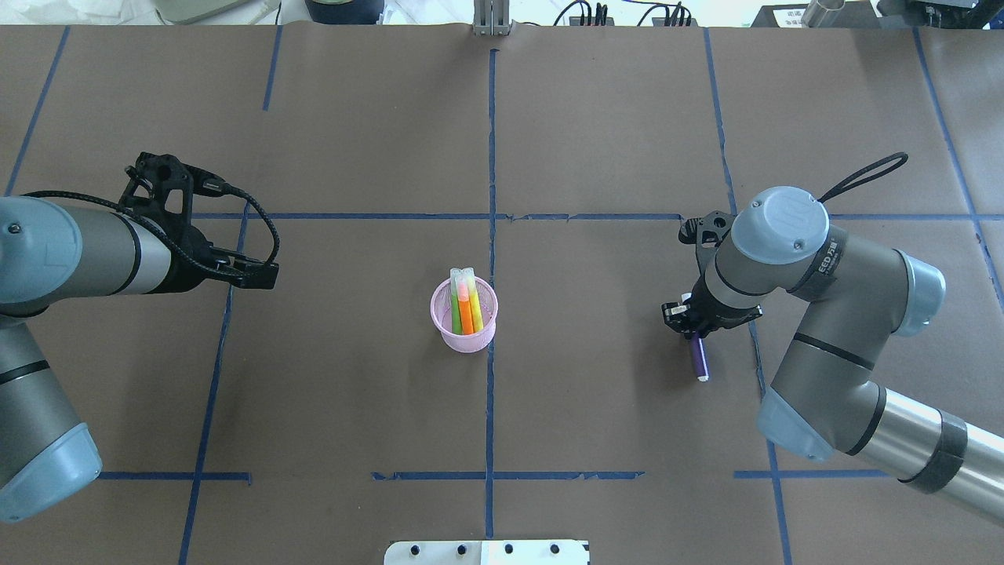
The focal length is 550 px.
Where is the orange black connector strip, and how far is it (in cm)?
(591, 20), 112.5 cm
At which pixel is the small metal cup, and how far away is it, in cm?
(819, 13), 107.4 cm
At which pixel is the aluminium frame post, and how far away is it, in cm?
(489, 17), 99.4 cm
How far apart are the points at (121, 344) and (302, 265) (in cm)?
28.3
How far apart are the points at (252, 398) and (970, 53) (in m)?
1.394
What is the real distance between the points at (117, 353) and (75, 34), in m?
0.651
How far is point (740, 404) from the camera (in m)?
0.792
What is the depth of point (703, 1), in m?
1.204
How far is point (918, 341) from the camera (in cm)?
82.8
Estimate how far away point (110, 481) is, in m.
0.748
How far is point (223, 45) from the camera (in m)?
1.023
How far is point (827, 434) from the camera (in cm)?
52.2
